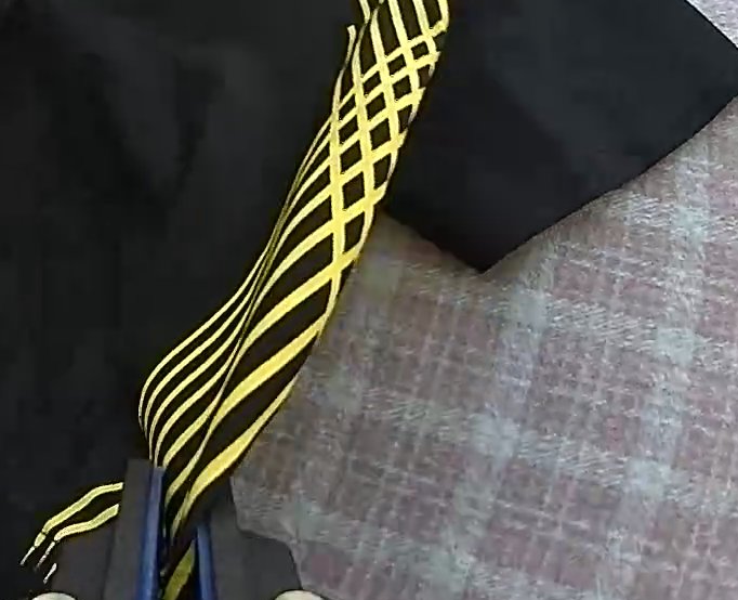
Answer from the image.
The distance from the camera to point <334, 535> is 188mm.
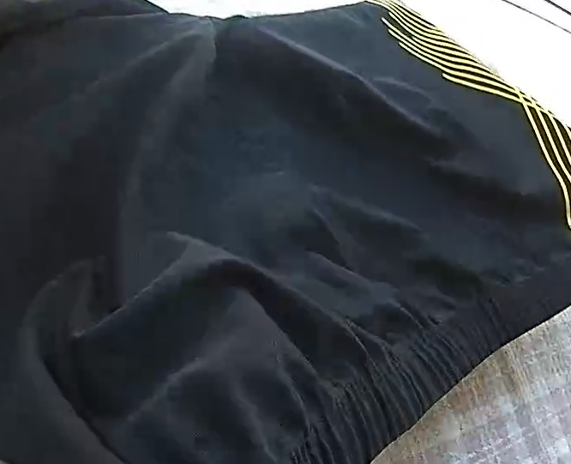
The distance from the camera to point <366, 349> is 171mm.
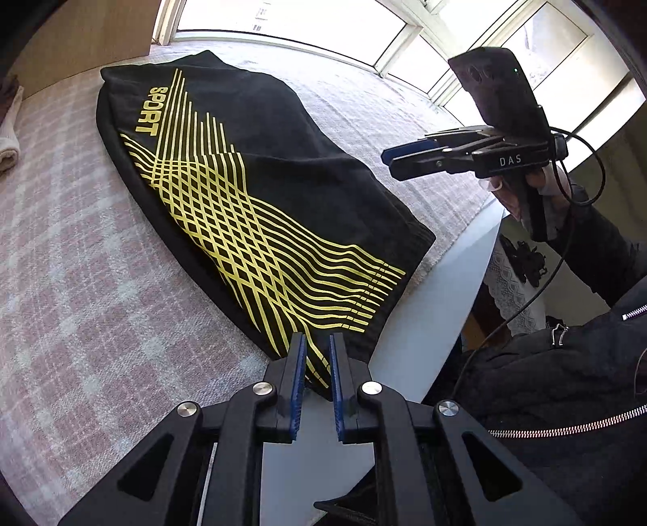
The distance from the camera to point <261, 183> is 183mm.
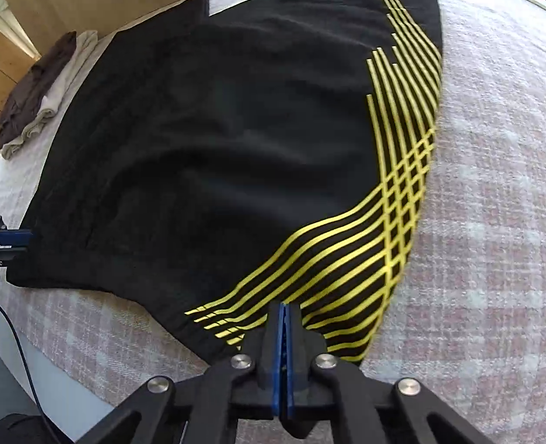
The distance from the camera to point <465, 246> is 108mm.
